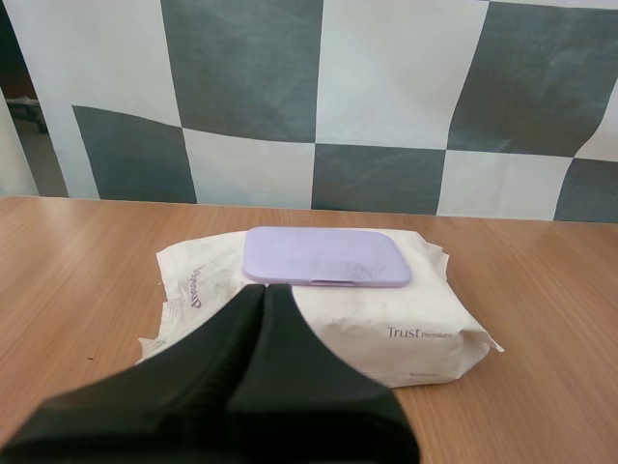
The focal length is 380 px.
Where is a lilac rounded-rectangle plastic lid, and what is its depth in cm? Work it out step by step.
Pixel: (282, 255)
Edge pixels: (244, 254), (404, 258)
Span in the image = √((404 − 244)² + (258 − 254)²) = 160 px
Physical span ≈ 10.9 cm
Depth = focal length × physical span / span in the image = 380 × 10.9 / 160 = 25.9 cm
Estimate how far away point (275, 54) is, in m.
0.388
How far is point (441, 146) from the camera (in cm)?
43.8
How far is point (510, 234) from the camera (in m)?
0.442
